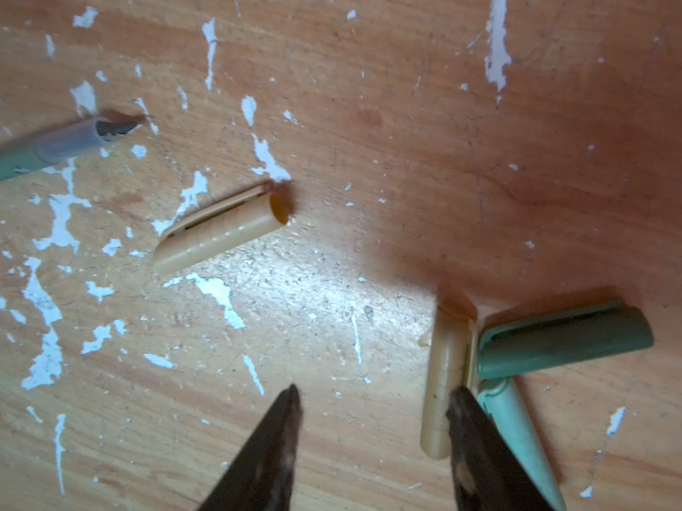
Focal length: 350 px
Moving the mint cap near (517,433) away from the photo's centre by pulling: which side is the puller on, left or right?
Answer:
right
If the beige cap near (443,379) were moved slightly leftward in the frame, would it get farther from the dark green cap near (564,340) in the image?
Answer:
yes
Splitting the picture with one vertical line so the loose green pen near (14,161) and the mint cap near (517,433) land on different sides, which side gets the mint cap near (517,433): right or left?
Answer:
right
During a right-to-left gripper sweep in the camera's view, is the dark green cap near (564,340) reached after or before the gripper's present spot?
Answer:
before
